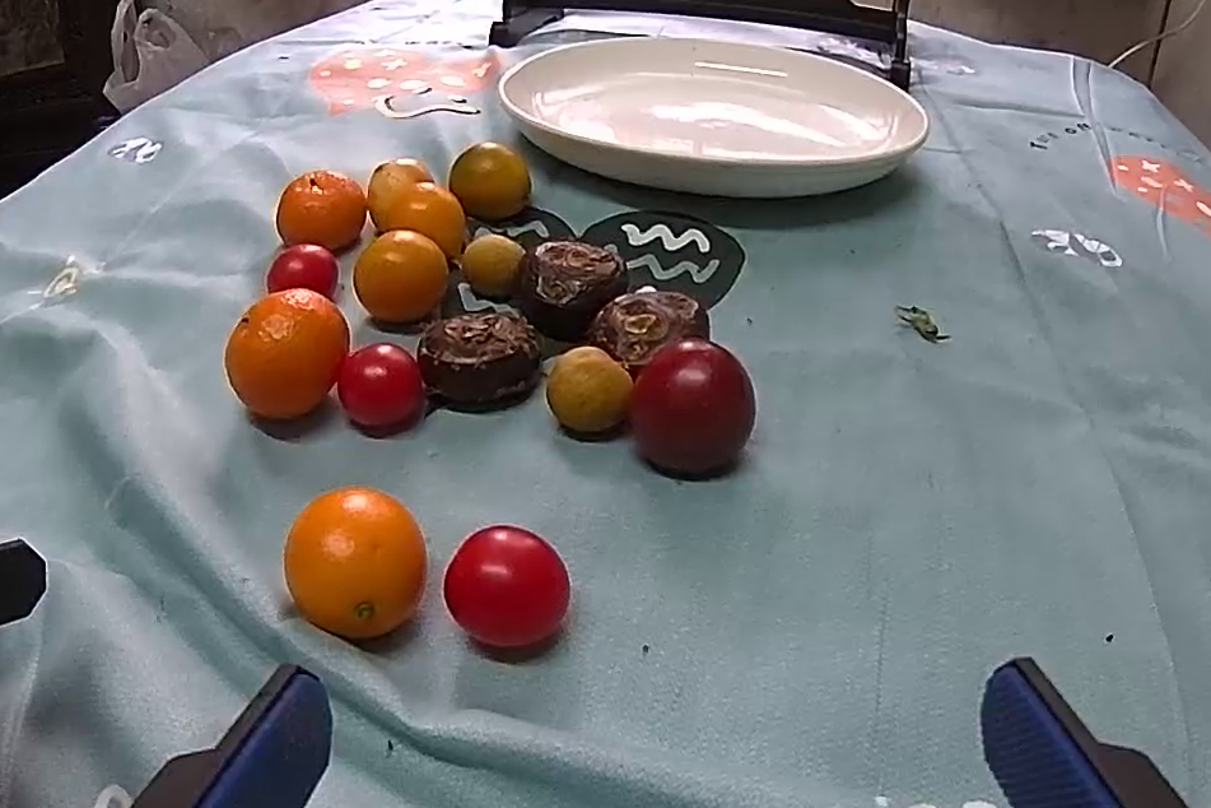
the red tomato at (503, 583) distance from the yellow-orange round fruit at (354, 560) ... 1.4 in
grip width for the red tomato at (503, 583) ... 1.2 in
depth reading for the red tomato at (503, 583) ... 7.2 in
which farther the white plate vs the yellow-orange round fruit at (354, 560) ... the white plate
